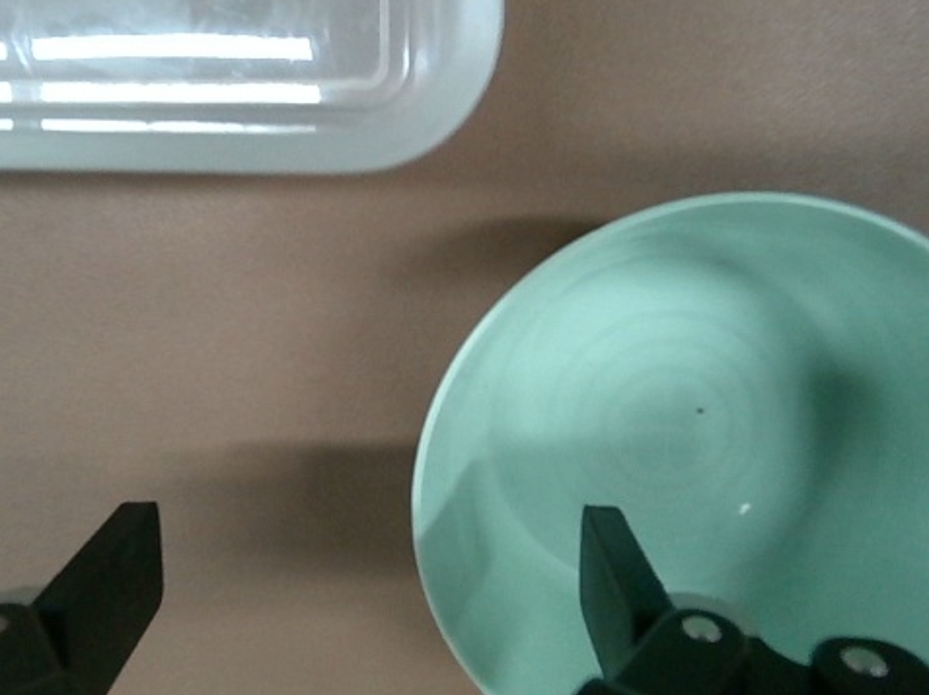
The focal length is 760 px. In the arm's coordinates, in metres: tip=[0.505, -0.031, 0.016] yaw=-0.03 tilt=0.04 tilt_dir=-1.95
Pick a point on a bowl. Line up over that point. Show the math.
Bowl: pixel (741, 415)
Going straight down, the gripper lands at: (376, 509)
Error right in the image ≈ 0.089 m
Error up in the image ≈ 0.023 m
Image right, in the arm's axes = (cos(yaw), sin(yaw)) = (cos(-0.03), sin(-0.03)) = (1.000, -0.030)
Image up, in the arm's axes = (-sin(yaw), cos(yaw)) = (0.030, 1.000)
Move = error right × image right + error up × image up = 0.089 × (1.000, -0.030) + 0.023 × (0.030, 1.000) = (0.090, 0.020) m
Goal = tip + move = (0.505, -0.031) + (0.090, 0.020) = (0.595, -0.011) m
Length of the move = √(0.090² + 0.020²) = 0.092 m
Already lined up (within 0.02 m)? 0.092 ≥ 0.02, so no
